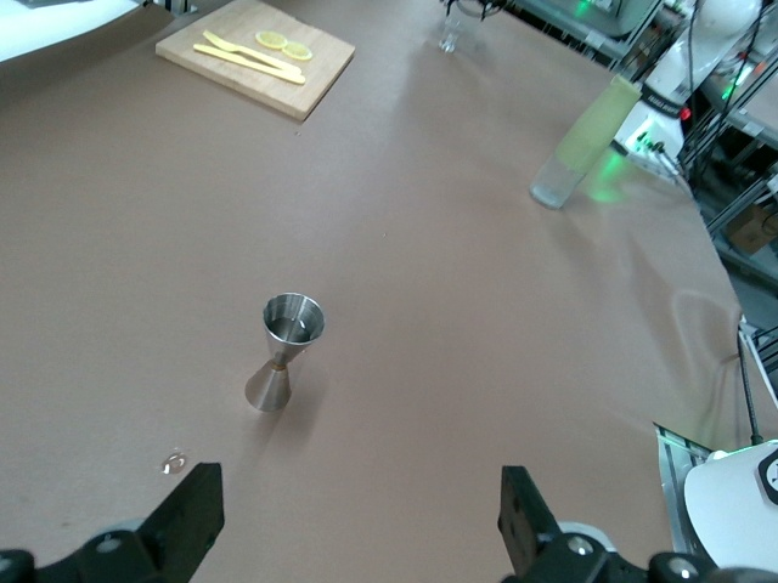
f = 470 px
<question>How far in front of the end effector tip, along its axis, is the jigger? Measure in cm.</question>
<answer>Looks like 20.7 centimetres.</answer>
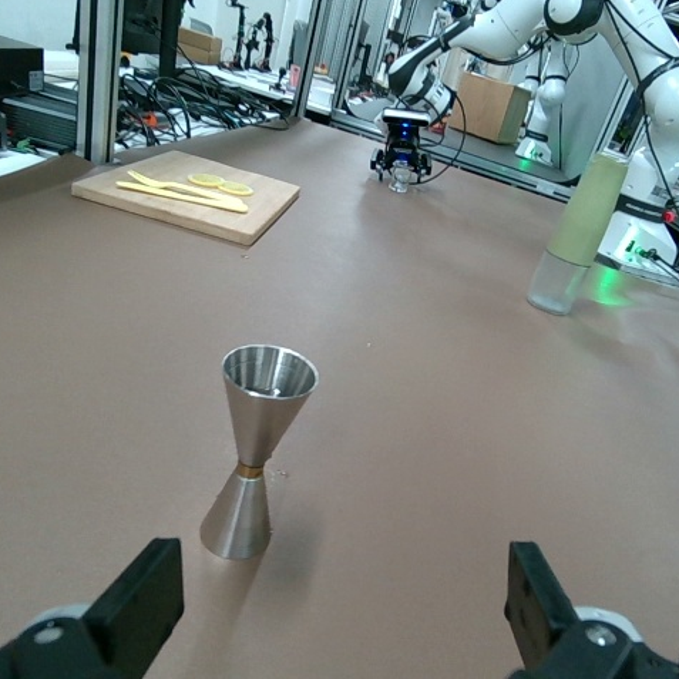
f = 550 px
<question>How far in front of the end effector tip, along its axis, is the jigger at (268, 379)? Measure in cm.</question>
<answer>Looks like 12.8 centimetres.</answer>
